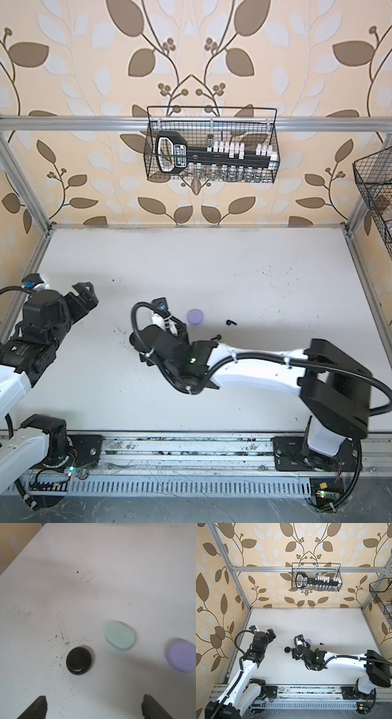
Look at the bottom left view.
How far do the fingertips need to slide left or right to match up with the mint case at pixel (119, 636) in metres? Leave out the unit. Count left as positive.
-0.047
How big is the gap between the gripper tips and the black case at pixel (79, 660) in metres? Leave out the unit.
0.137
I need the distance from the fingertips to the lilac case at pixel (183, 656). Answer in metres. Leave out the unit.
0.180
